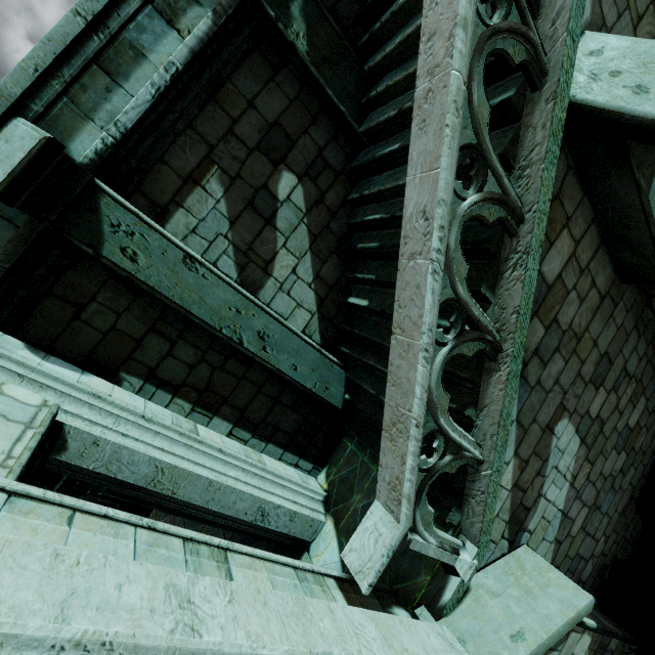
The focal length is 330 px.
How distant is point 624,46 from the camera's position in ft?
8.60

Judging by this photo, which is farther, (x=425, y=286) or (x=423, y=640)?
(x=423, y=640)

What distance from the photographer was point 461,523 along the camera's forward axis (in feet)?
11.3

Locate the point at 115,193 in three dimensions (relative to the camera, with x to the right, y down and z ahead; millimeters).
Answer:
(-2163, -1360, 3336)

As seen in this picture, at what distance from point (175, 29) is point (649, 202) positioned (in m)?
4.88

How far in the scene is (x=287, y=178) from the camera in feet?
14.3

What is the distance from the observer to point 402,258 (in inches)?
97.0

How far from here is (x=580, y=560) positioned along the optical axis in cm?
515

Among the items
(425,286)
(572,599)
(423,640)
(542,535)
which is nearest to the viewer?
(425,286)

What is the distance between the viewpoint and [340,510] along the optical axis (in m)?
4.57

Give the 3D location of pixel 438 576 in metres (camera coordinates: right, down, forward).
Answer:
(1.14, 2.56, 3.36)

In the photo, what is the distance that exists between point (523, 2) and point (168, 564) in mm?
4354

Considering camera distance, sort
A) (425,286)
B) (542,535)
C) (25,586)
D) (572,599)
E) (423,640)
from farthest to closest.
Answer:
(542,535)
(572,599)
(423,640)
(425,286)
(25,586)

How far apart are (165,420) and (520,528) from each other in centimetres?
444

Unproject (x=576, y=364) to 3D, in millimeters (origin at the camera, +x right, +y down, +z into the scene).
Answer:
(2938, 440, 3861)

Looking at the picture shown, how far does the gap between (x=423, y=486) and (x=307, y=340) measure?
248 centimetres

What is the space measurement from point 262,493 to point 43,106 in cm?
455

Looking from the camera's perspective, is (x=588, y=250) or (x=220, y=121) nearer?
(x=588, y=250)

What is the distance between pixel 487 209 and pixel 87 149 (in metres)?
3.73

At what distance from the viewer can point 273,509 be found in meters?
4.16

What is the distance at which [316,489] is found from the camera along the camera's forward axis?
4730 millimetres

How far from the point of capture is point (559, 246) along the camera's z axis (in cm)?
323

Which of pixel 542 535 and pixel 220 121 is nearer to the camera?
pixel 220 121
